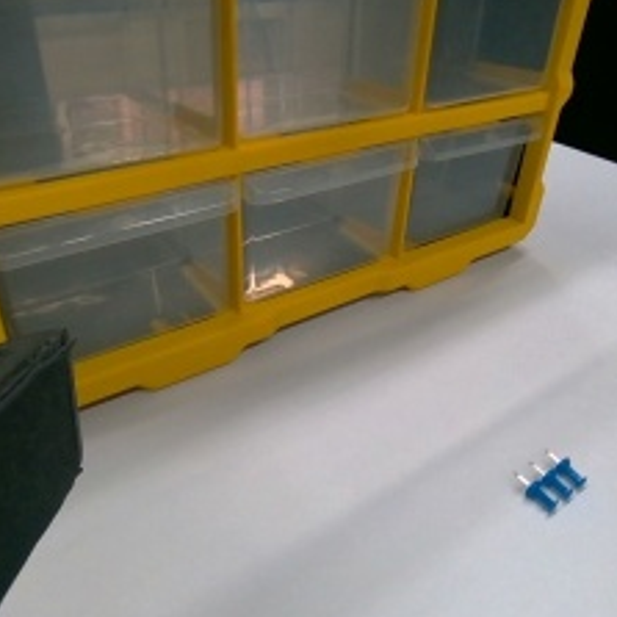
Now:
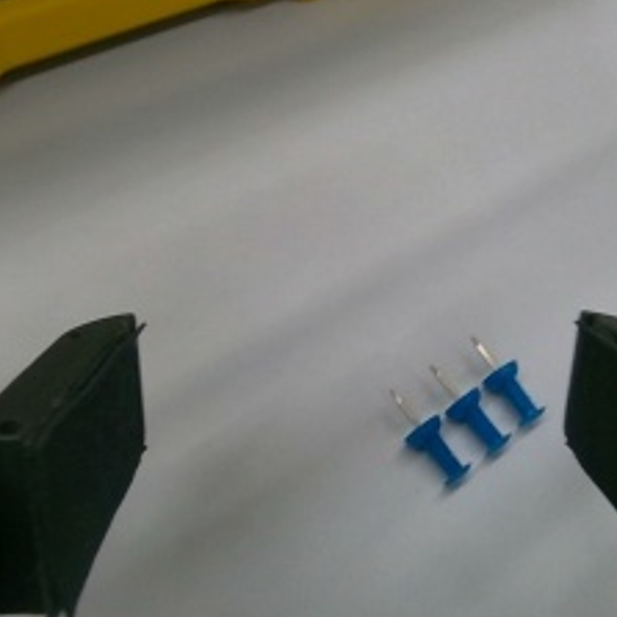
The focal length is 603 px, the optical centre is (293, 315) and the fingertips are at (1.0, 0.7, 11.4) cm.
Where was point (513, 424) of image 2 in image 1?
[572, 486]
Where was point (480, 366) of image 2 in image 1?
[550, 462]
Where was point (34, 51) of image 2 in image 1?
[291, 319]
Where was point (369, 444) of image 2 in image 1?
[506, 496]
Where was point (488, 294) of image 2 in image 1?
[548, 431]
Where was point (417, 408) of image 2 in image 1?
[527, 480]
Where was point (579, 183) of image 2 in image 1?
[580, 381]
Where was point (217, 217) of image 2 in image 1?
[401, 400]
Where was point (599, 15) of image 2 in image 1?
[571, 297]
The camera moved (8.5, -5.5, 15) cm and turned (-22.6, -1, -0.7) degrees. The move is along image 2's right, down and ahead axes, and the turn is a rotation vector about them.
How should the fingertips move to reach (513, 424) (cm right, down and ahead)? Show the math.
Same point in image 1: (572, 486)
Lens distortion: small
With the camera's turn undone = (572, 486) rotated by (22.6, 1, 0.7) degrees = (575, 247)
Parallax in y = 247 - 424 = -177 px
Pixels from centre = 247 - 315 = -68 px
Depth = (focal length · move down - pixels from centre · move ahead) / parallax = (603 · (-5.5) - (-68) · 15) / (-177) = (-3316.5 - (-1020)) / (-177) = -2296.5 / (-177) = 13.0 cm
Right of the camera = (x - centre x) · depth / focal length = (513 - 293) · 13.0 / 603 = 4.7 cm
Down from the camera = (y - centre y) · depth / focal length = (424 - 315) · 13.0 / 603 = 2.3 cm
Offset = (right, down, depth) - fingertips = (4.7, 2.3, 13.0) - (1.0, 0.7, 11.4) = (3.7, 1.6, 1.6) cm
If I closed now, would that point be between the fingertips? no
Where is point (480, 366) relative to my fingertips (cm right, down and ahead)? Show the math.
Same point in image 1: (550, 462)
Lens distortion: small
With the camera's turn undone = (550, 462) rotated by (22.6, 1, 0.7) degrees = (558, 224)
Parallax in y = 224 - 366 = -142 px
Pixels from centre = 224 - 315 = -91 px
Depth = (focal length · move down - pixels from centre · move ahead) / parallax = (603 · (-5.5) - (-91) · 15) / (-142) = (-3316.5 - (-1365)) / (-142) = -1951.5 / (-142) = 13.7 cm
Right of the camera = (x - centre x) · depth / focal length = (480 - 293) · 13.7 / 603 = 4.2 cm
Down from the camera = (y - centre y) · depth / focal length = (366 - 315) · 13.7 / 603 = 1.2 cm
Offset = (right, down, depth) - fingertips = (4.2, 1.2, 13.7) - (1.0, 0.7, 11.4) = (3.2, 0.5, 2.3) cm
If I closed now, would that point be between the fingertips? no
